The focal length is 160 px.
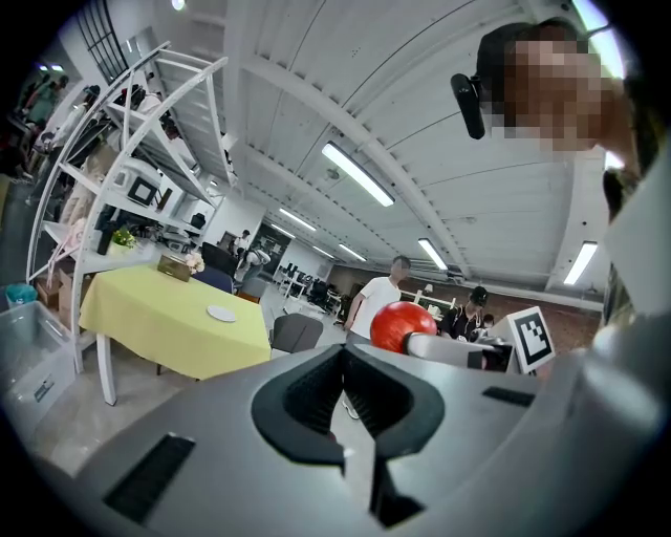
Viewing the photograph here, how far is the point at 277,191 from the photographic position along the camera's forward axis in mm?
4204

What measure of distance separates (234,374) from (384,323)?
14.8cm

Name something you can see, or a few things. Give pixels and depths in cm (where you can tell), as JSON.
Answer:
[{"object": "table", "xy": [167, 324]}, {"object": "plate", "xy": [220, 313], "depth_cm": 67.2}]

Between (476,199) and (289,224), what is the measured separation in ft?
16.561

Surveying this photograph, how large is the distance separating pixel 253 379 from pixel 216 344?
0.657m

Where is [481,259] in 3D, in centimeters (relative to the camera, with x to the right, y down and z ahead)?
(316.3, -15.3, 276.1)

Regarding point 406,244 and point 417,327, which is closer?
point 417,327

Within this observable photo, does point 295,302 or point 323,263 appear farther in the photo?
point 323,263

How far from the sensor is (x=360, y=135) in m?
1.485

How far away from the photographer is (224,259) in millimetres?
1474

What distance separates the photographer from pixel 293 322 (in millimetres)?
1259

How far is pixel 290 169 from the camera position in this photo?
116.10 inches

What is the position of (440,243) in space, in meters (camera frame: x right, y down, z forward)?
(2.276, -0.500, 3.106)

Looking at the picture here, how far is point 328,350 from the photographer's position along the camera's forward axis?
0.095m

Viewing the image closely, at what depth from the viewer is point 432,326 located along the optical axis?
15.3cm

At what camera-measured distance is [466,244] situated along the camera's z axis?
2648 millimetres

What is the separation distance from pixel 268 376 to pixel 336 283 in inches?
221.60

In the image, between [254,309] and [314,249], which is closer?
[254,309]
